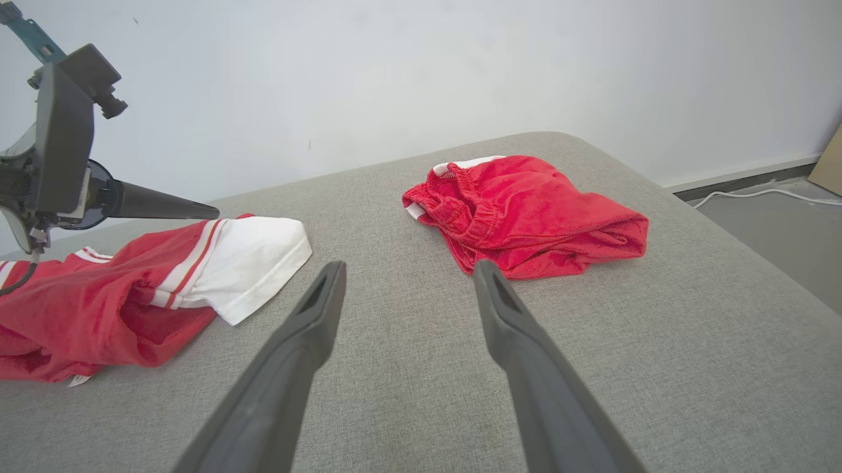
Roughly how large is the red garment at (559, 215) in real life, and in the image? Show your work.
Real size ≈ 18.3 cm
Edge pixels: (418, 220), (638, 213)
Size in pixels = √((638 − 418)² + (220 − 213)²) = 220 px
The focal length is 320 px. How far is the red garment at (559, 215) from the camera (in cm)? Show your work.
Depth = focal length × real size ÷ size in pixels = 320 × 18.3 ÷ 220 = 26.6 cm
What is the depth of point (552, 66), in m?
0.60
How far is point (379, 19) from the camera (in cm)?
50.9
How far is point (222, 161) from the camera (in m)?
0.59
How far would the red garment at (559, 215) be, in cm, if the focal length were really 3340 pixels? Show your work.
Depth = focal length × real size ÷ size in pixels = 3340 × 18.3 ÷ 220 = 277.8 cm
